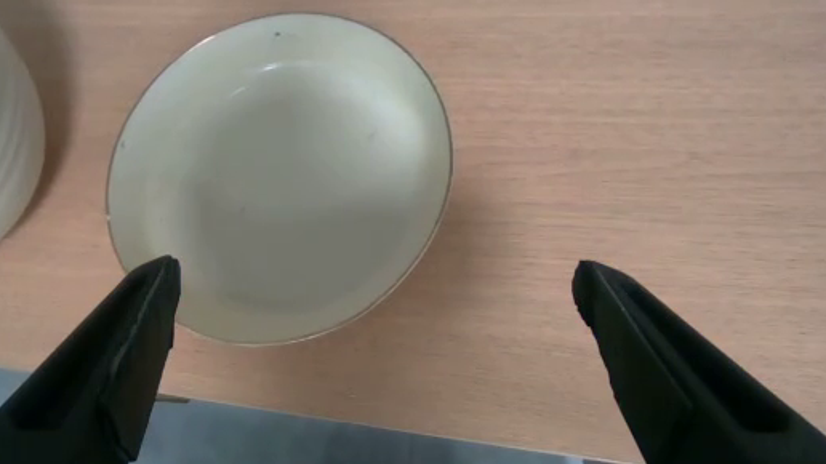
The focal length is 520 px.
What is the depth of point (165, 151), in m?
0.234
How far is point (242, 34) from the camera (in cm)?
23.2
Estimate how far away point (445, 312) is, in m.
0.214
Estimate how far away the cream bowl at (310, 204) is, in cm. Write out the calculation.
True span ≈ 13.9 cm
Opposite edges: (172, 65), (392, 286)
Span in the image = √((392 − 172)² + (286 − 65)²) = 312 px
Distance = focal length × true span / span in the image = 520 × 13.9 / 312 = 23.2 cm
